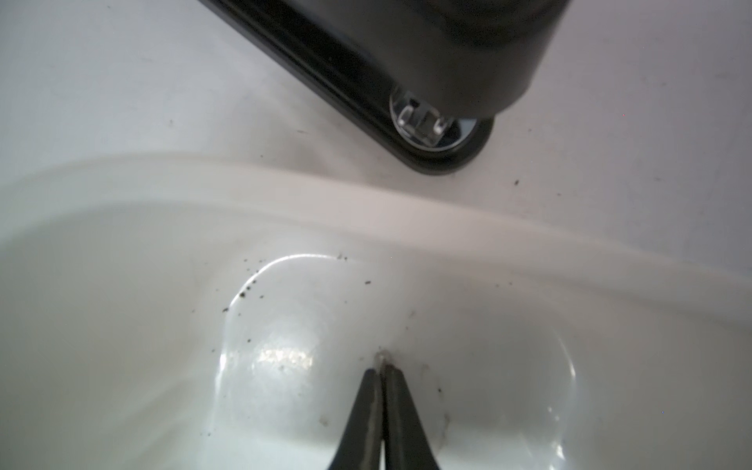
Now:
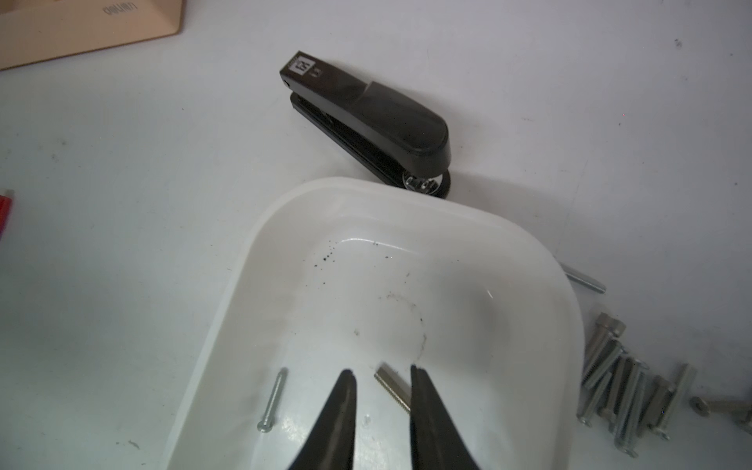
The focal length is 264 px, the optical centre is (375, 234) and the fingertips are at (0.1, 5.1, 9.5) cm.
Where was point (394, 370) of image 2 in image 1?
out of view
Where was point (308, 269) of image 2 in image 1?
[210, 321]
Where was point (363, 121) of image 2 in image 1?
out of view
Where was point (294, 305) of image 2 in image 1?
[193, 395]
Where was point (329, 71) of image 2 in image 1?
out of view
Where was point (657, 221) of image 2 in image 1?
out of view
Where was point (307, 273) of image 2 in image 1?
[209, 328]
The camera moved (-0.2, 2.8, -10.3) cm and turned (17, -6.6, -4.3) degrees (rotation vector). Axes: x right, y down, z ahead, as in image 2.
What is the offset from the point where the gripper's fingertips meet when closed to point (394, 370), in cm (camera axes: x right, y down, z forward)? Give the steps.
Same point in image 1: out of view, so can't triangulate
Estimated depth ≈ 17.2 cm
Right of the camera ≈ 1.2 cm
Down from the camera ≈ 8.3 cm
Offset = (right, down, depth) - fingertips = (1.2, 8.3, 17.2) - (0.1, 5.1, 9.5) = (1.1, 3.2, 7.7) cm
Between the fingers? no
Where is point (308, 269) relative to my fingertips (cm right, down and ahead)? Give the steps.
Same point in image 1: (210, 321)
Lens distortion: small
With the camera's turn undone = (210, 321) rotated by (-17, 6.6, 4.3) degrees = (220, 397)
Disparity in y = 397 - 269 = 128 px
Pixels from centre = 397 - 234 = 163 px
Depth = (focal length · move down - pixels from centre · move ahead) / disparity = (264 · 2.8 - 163 · (-10.3)) / 128 = (739.2 - (-1678.9)) / 128 = 2418.1 / 128 = 18.9 cm
Right of the camera = (x - centre x) · depth / focal length = (308 - 375) · 18.9 / 264 = -4.8 cm
Down from the camera = (y - centre y) · depth / focal length = (269 - 234) · 18.9 / 264 = 2.5 cm
Offset = (right, down, depth) - fingertips = (-4.8, 2.5, 18.9) - (0.1, 5.1, 9.5) = (-4.9, -2.6, 9.4) cm
Between the fingers? no
